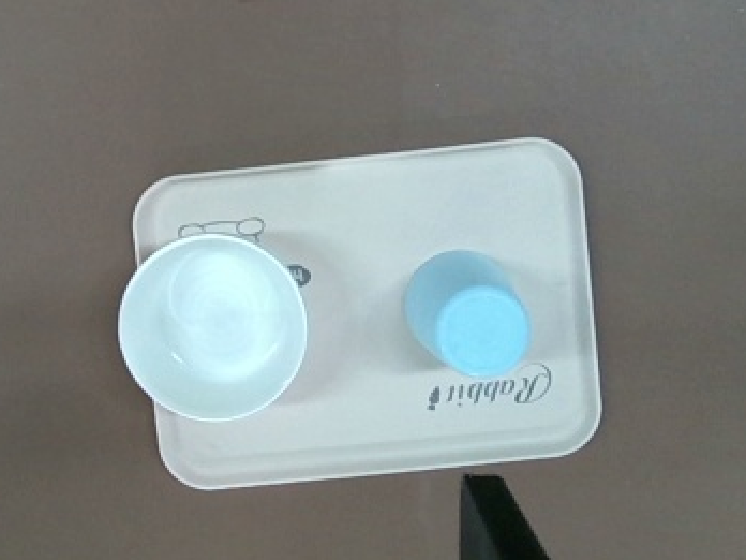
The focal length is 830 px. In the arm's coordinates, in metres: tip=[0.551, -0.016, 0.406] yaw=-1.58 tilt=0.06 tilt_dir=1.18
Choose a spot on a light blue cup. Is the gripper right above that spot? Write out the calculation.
Light blue cup: pixel (466, 314)
Where the gripper would land: (287, 229)
Offset right in the picture ≈ 0.107 m
Offset up in the picture ≈ -0.041 m
Picture right, in the arm's axes = (cos(yaw), sin(yaw)) = (cos(-1.58), sin(-1.58)) = (-0.009, -1.000)
Picture up, in the arm's axes = (-sin(yaw), cos(yaw)) = (1.000, -0.009)
Move = offset right × picture right + offset up × picture up = 0.107 × (-0.009, -1.000) + (-0.041) × (1.000, -0.009) = (-0.042, -0.107) m
Target = tip + move = (0.551, -0.016) + (-0.042, -0.107) = (0.509, -0.123) m
Length of the move = √((-0.042)² + (-0.107)²) = 0.115 m
Lined up (within 0.02 m)? 0.115 ≥ 0.02, so no
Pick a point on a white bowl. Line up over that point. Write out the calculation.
White bowl: pixel (213, 314)
Where the gripper would land: (287, 229)
Offset right in the picture ≈ -0.050 m
Offset up in the picture ≈ -0.055 m
Picture right, in the arm's axes = (cos(yaw), sin(yaw)) = (cos(-1.58), sin(-1.58)) = (-0.009, -1.000)
Picture up, in the arm's axes = (-sin(yaw), cos(yaw)) = (1.000, -0.009)
Move = offset right × picture right + offset up × picture up = -0.050 × (-0.009, -1.000) + (-0.055) × (1.000, -0.009) = (-0.055, 0.050) m
Target = tip + move = (0.551, -0.016) + (-0.055, 0.050) = (0.496, 0.034) m
Length of the move = √((-0.055)² + 0.050²) = 0.074 m
Already lined up (within 0.02 m)? 0.074 ≥ 0.02, so no
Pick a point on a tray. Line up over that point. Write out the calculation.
Tray: pixel (371, 406)
Where the gripper would land: (287, 229)
Offset right in the picture ≈ 0.057 m
Offset up in the picture ≈ -0.123 m
Picture right, in the arm's axes = (cos(yaw), sin(yaw)) = (cos(-1.58), sin(-1.58)) = (-0.009, -1.000)
Picture up, in the arm's axes = (-sin(yaw), cos(yaw)) = (1.000, -0.009)
Move = offset right × picture right + offset up × picture up = 0.057 × (-0.009, -1.000) + (-0.123) × (1.000, -0.009) = (-0.124, -0.056) m
Target = tip + move = (0.551, -0.016) + (-0.124, -0.056) = (0.427, -0.072) m
Length of the move = √((-0.124)² + (-0.056)²) = 0.136 m
Already lined up (within 0.02 m)? 0.136 ≥ 0.02, so no
